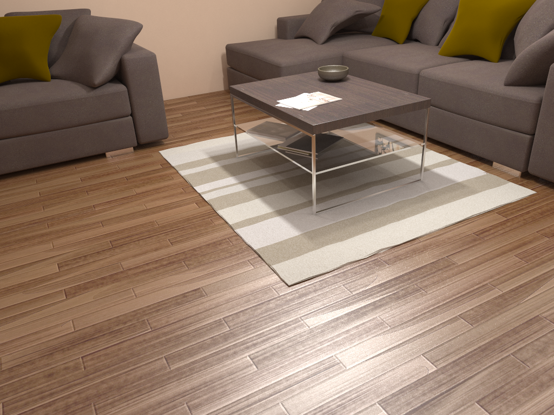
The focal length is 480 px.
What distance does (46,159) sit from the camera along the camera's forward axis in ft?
11.8

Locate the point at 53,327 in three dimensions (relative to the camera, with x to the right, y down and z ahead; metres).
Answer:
(-0.97, 0.52, 2.07)

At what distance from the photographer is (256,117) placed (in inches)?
182

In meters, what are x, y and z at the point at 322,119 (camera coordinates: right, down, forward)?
(0.25, -0.49, 2.66)

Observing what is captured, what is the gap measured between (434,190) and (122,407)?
221 centimetres

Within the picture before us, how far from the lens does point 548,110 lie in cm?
285

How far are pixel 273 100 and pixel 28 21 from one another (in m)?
2.17

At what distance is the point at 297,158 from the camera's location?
2943mm

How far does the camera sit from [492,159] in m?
3.30

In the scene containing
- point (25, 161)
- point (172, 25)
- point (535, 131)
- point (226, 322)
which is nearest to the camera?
point (226, 322)

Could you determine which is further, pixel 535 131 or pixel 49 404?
pixel 535 131

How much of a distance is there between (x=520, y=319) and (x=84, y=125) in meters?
3.17

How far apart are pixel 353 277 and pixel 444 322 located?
1.55 feet

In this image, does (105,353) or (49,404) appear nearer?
(49,404)

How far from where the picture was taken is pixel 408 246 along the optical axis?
2510 millimetres

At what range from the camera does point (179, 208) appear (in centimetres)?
301

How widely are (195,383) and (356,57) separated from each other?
3.38 metres

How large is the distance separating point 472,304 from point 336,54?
303 cm

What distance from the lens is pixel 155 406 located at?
1.68m

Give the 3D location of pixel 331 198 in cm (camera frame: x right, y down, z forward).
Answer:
(34, -6, 301)

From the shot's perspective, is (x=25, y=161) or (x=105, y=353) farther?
(x=25, y=161)

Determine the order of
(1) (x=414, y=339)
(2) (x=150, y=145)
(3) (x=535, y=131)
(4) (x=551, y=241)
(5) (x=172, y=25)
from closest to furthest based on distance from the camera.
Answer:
1. (1) (x=414, y=339)
2. (4) (x=551, y=241)
3. (3) (x=535, y=131)
4. (2) (x=150, y=145)
5. (5) (x=172, y=25)

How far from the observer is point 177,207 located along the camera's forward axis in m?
3.02
